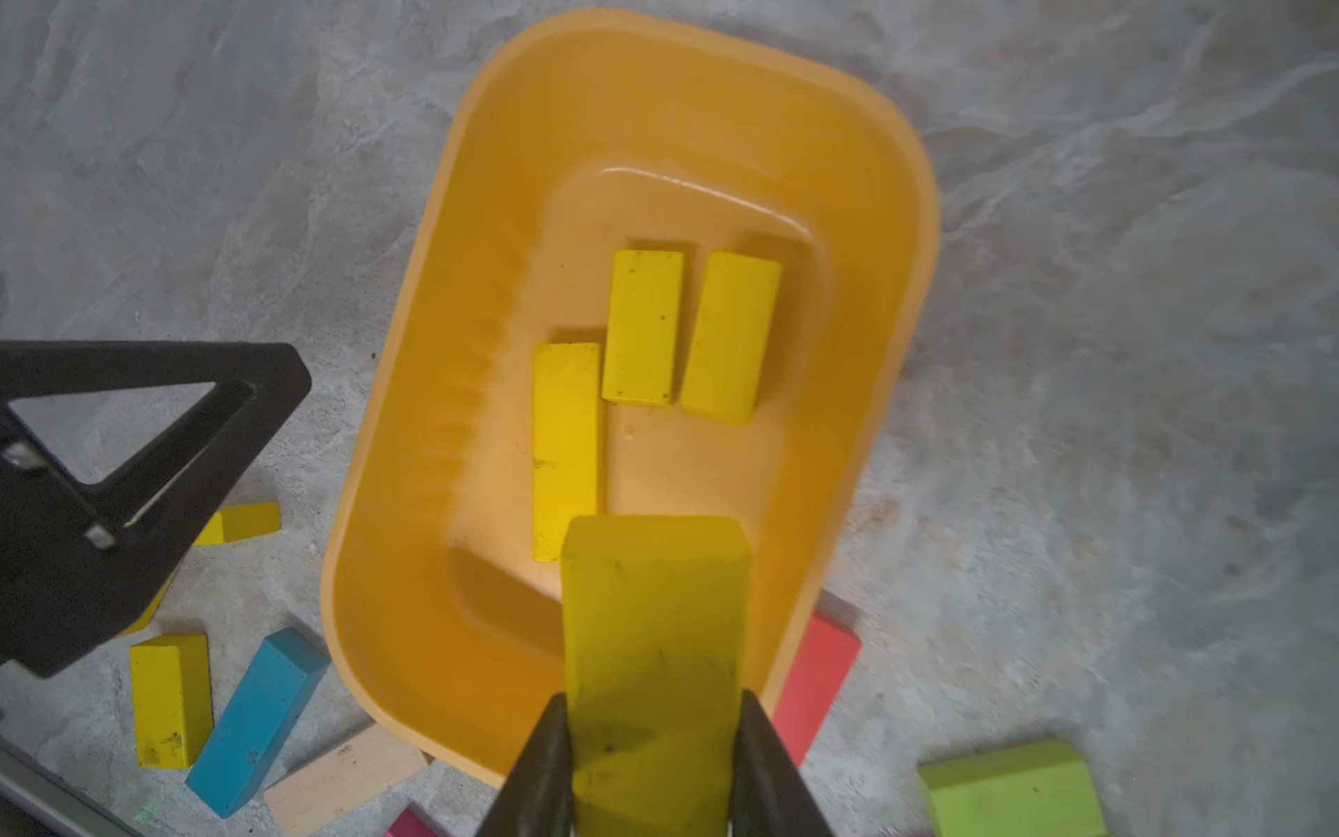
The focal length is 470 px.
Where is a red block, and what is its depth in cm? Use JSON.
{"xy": [830, 646], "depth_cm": 19.7}
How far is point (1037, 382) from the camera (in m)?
0.197
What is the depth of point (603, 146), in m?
0.200
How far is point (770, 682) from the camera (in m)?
0.150
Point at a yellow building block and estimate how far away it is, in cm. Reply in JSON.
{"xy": [648, 271], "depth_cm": 19.8}
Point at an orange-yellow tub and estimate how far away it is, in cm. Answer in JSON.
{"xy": [639, 132], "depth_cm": 19.0}
